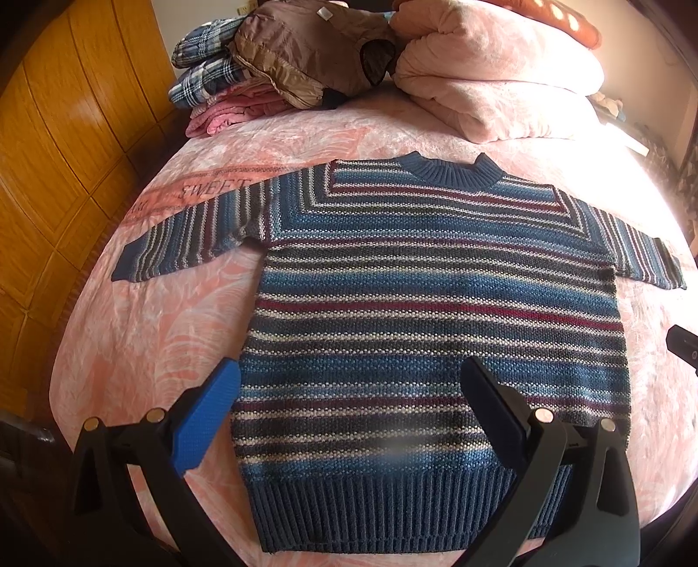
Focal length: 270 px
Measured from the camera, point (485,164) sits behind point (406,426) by 6.9 in.
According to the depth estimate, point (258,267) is 14.1 in from the camera.
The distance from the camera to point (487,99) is 15.9 in.
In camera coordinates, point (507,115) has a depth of 16.3 in.
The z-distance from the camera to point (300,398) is 9.7 in.
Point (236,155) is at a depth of 20.9 in.
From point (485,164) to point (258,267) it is 16.5 in.
